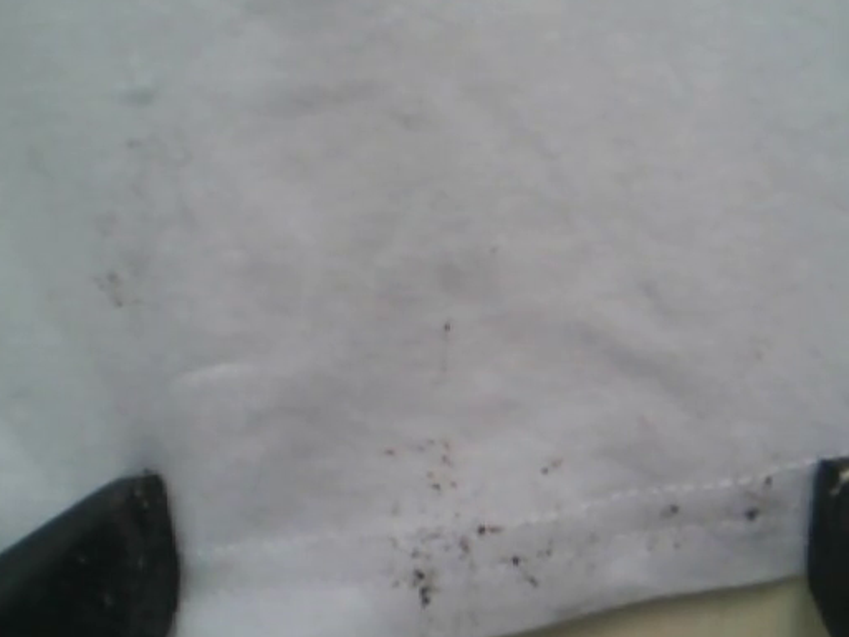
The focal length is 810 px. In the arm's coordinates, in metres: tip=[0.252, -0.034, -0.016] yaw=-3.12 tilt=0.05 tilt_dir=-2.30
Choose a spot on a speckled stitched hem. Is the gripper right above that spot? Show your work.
Speckled stitched hem: pixel (498, 548)
Where the gripper would land: (489, 517)
Offset right in the image ≈ 0.001 m
Offset up in the image ≈ -0.006 m
Image right, in the arm's axes = (cos(yaw), sin(yaw)) = (cos(-3.12), sin(-3.12)) = (-1.000, -0.022)
Image up, in the arm's axes = (-sin(yaw), cos(yaw)) = (0.022, -1.000)
Move = offset right × image right + offset up × image up = 0.001 × (-1.000, -0.022) + (-0.006) × (0.022, -1.000) = (-0.001, 0.006) m
Target = tip + move = (0.252, -0.034) + (-0.001, 0.006) = (0.251, -0.028) m
Distance to move = √((-0.001)² + 0.006²) = 0.006 m
Lined up (within 0.02 m)? 0.006 < 0.02, so yes
